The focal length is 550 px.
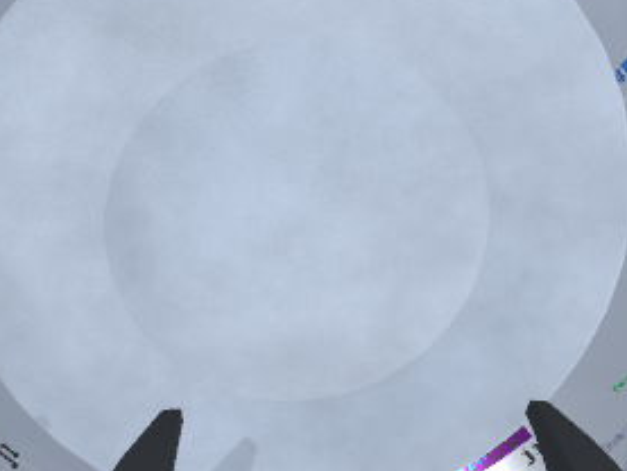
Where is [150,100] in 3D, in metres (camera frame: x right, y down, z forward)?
(-0.051, -0.042, 0.165)

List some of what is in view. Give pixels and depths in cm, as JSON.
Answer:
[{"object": "plate", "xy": [290, 189], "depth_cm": 18.2}]

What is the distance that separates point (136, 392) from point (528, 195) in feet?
0.534

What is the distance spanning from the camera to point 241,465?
213 millimetres

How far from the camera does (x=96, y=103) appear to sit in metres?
0.158

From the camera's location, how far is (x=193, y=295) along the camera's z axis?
193 millimetres

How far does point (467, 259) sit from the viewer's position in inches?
7.93

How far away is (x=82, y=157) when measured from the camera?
165mm

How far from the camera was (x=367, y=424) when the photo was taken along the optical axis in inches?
8.66

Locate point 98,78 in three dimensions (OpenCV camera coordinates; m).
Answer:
(-0.065, -0.047, 0.154)

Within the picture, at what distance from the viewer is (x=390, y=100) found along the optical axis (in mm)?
175

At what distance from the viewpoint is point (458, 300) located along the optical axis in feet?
0.682
